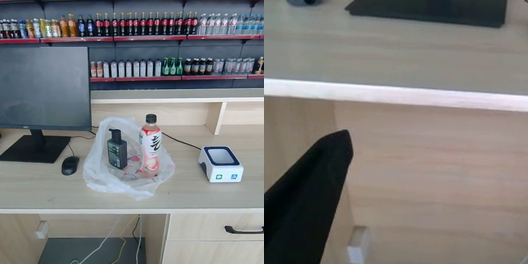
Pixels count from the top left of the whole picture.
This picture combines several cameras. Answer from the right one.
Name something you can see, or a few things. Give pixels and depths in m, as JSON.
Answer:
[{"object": "counter", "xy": [335, 51], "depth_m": 0.480}]

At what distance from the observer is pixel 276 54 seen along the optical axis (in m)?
0.474

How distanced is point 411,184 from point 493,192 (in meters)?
0.229

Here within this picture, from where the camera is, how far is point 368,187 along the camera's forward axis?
1133 millimetres

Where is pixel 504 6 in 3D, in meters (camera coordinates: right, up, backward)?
(0.166, 0.193, -0.588)

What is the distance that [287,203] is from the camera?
0.334 feet

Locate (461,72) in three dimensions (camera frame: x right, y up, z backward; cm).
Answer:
(7.2, 6.4, -42.1)

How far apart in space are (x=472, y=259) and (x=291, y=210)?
1.227m

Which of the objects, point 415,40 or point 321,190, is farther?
point 415,40

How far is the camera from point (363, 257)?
1226 mm

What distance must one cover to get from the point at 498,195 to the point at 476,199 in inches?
2.51

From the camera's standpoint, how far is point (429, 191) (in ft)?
3.603

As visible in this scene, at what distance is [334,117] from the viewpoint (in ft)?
3.260

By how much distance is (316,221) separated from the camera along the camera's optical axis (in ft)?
0.351

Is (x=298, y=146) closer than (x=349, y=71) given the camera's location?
No

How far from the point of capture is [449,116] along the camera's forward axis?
94.7cm

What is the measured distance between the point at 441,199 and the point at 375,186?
0.190 meters

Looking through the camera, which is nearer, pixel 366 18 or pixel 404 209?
pixel 366 18
